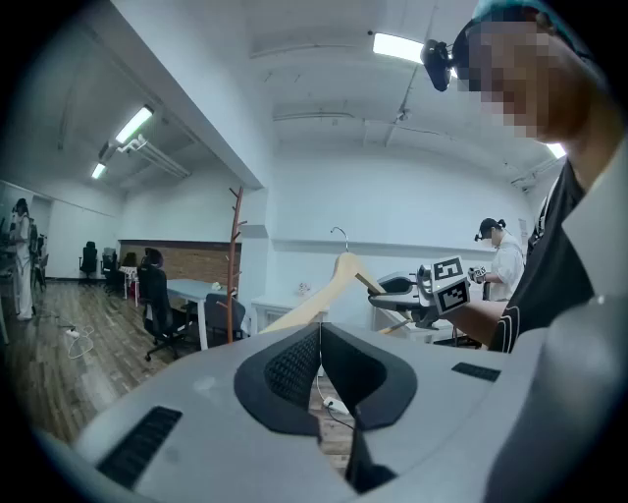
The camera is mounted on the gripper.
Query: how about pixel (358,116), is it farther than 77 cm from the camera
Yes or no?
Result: Yes
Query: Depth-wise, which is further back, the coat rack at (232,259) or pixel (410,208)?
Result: pixel (410,208)
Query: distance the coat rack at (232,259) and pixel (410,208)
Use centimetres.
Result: 218.2
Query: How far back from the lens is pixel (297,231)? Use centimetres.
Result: 191.9
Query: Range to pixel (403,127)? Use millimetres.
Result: 1485
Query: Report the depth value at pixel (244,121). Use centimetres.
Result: 114.4
